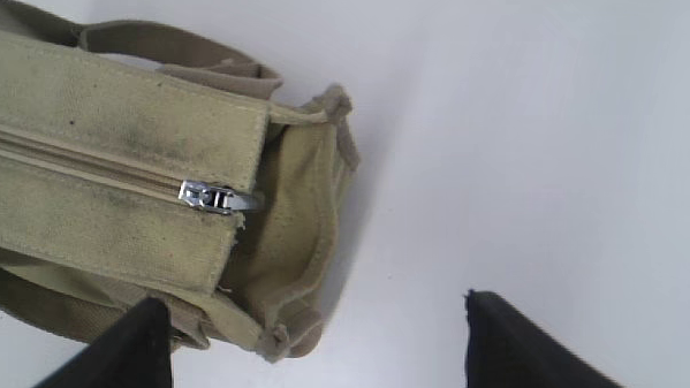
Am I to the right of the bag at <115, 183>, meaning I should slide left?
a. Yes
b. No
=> a
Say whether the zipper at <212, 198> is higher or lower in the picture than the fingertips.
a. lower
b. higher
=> b
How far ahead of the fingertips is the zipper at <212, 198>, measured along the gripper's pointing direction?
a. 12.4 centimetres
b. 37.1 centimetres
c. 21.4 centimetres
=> a
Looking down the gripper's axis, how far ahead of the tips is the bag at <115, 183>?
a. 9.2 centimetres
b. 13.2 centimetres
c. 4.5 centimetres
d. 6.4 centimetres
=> b
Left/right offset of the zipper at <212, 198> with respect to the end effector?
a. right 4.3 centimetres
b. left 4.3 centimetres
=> b
